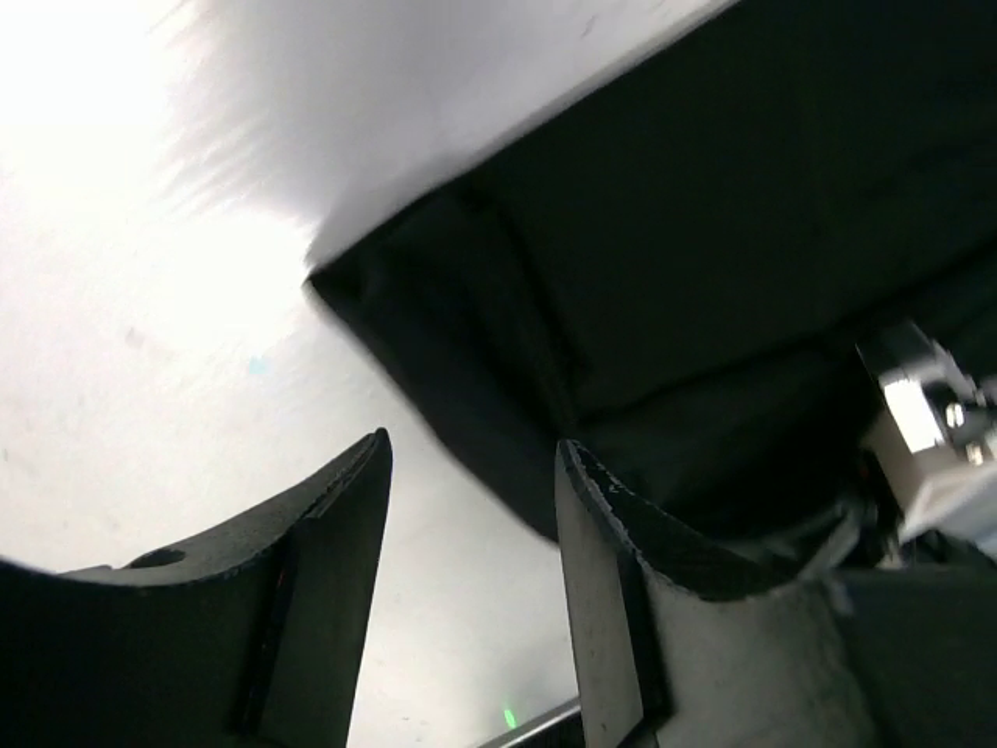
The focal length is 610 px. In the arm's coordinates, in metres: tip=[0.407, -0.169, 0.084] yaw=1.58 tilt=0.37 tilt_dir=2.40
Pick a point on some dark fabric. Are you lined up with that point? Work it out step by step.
Dark fabric: at (651, 284)
Where the gripper would land: (428, 316)
Error right in the picture ≈ 0.081 m
Error up in the picture ≈ 0.002 m
Picture right, in the arm's axes = (cos(yaw), sin(yaw)) = (cos(1.58), sin(1.58)) = (-0.009, 1.000)
Picture up, in the arm's axes = (-sin(yaw), cos(yaw)) = (-1.000, -0.009)
Move = error right × picture right + error up × picture up = 0.081 × (-0.009, 1.000) + 0.002 × (-1.000, -0.009) = (-0.003, 0.081) m
Goal = tip + move = (0.407, -0.169) + (-0.003, 0.081) = (0.404, -0.088) m
Length of the move = √((-0.003)² + 0.081²) = 0.081 m
Lined up (within 0.02 m)? 0.081 ≥ 0.02, so no
